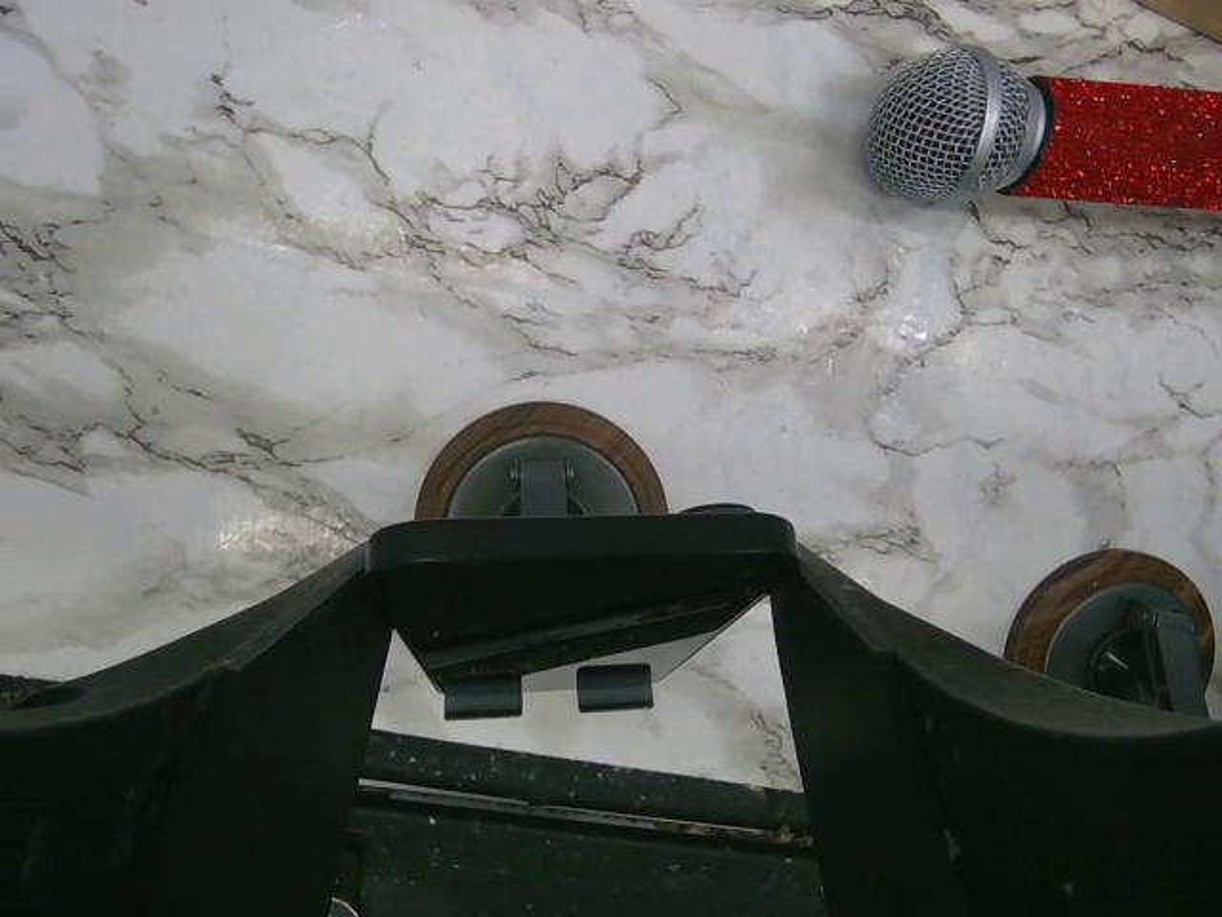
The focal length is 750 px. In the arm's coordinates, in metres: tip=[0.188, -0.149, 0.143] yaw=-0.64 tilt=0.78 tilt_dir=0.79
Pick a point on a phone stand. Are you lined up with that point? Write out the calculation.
Phone stand: pixel (545, 476)
Where the gripper would land if lowered vertically: (584, 561)
Error right in the picture ≈ -0.004 m
Error up in the picture ≈ 0.005 m
Picture right, in the arm's axes = (cos(yaw), sin(yaw)) = (cos(-0.64), sin(-0.64)) = (0.802, -0.597)
Picture up, in the arm's axes = (-sin(yaw), cos(yaw)) = (0.597, 0.802)
Move = error right × picture right + error up × picture up = -0.004 × (0.802, -0.597) + 0.005 × (0.597, 0.802) = (0.000, 0.006) m
Target = tip + move = (0.188, -0.149) + (0.000, 0.006) = (0.188, -0.143) m
Length of the move = √(0.000² + 0.006²) = 0.006 m
Lined up (within 0.02 m)? 0.006 < 0.02, so yes
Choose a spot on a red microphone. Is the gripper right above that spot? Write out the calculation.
Red microphone: pixel (993, 130)
Where the gripper would land if lowered vertically: (584, 561)
Error right in the picture ≈ 0.137 m
Error up in the picture ≈ 0.114 m
Picture right, in the arm's axes = (cos(yaw), sin(yaw)) = (cos(-0.64), sin(-0.64)) = (0.802, -0.597)
Picture up, in the arm's axes = (-sin(yaw), cos(yaw)) = (0.597, 0.802)
Move = error right × picture right + error up × picture up = 0.137 × (0.802, -0.597) + 0.114 × (0.597, 0.802) = (0.178, 0.010) m
Target = tip + move = (0.188, -0.149) + (0.178, 0.010) = (0.366, -0.139) m
Length of the move = √(0.178² + 0.010²) = 0.178 m
Lined up (within 0.02 m)? 0.178 ≥ 0.02, so no
